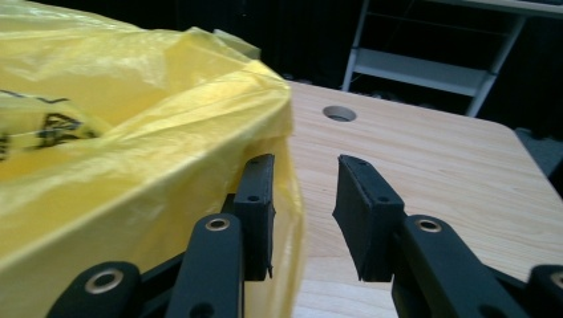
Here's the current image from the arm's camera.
Input: What is the distance between the camera and point 396,195? No need to be exact. Say it as you would aloud.
Output: eight centimetres
Input: Estimate the distance between the camera and point 495,211. No need to be exact. Say it as you would aloud.
Output: twenty-eight centimetres
Input: Is the separation between point 361,62 and the camera under 100 centimetres?
Output: no
Input: Guess how far point 511,74 is from the lens. No need to be exact. Say it as you would aloud.
Output: one hundred sixty centimetres
Input: Please tell me the depth of point 383,261 as seen from the camera. No need to be exact. Say it as you would aloud.
Output: eight centimetres
Input: Point 495,211 and point 511,74: distance? No need to be exact. Say it as you would aloud.
Output: one hundred seventy-eight centimetres
Input: Is point 355,65 nearer the camera than point 393,236 is?
Output: no
